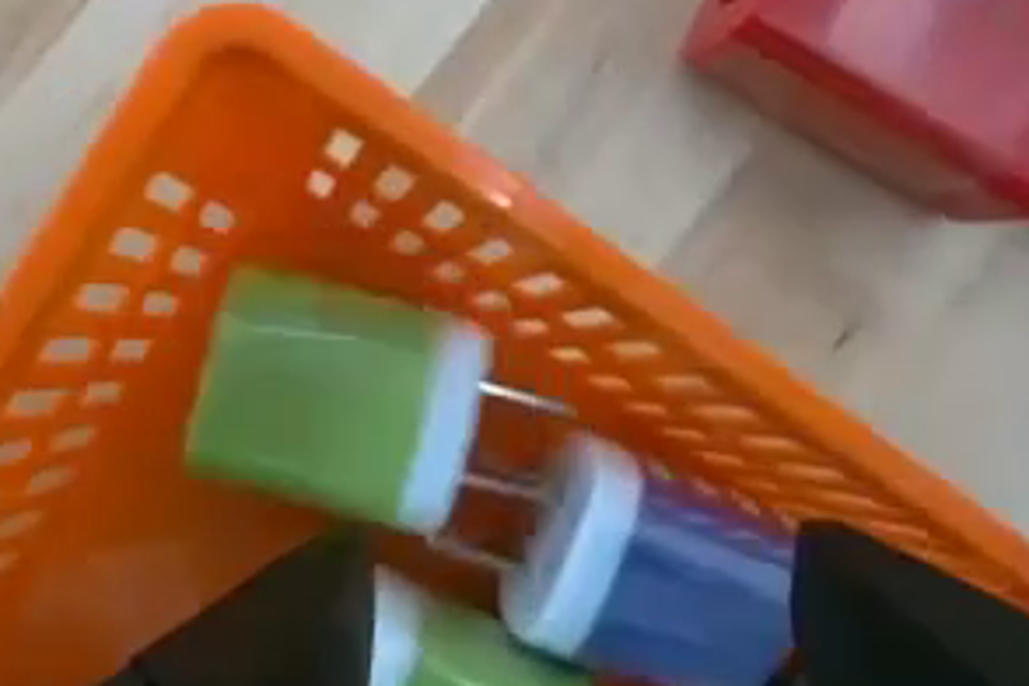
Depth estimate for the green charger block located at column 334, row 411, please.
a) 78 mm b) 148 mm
b)
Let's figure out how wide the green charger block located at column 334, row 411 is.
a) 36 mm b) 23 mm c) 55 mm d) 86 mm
a)
